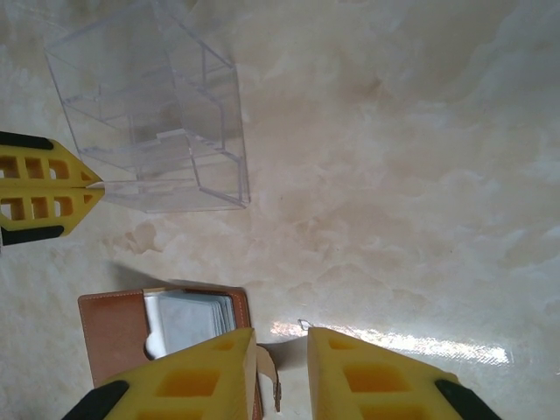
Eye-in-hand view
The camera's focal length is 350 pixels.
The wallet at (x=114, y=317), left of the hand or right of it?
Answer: left
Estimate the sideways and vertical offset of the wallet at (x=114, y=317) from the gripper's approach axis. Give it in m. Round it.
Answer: 0.14 left, 0.13 down
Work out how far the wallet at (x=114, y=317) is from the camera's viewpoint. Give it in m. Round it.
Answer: 0.29
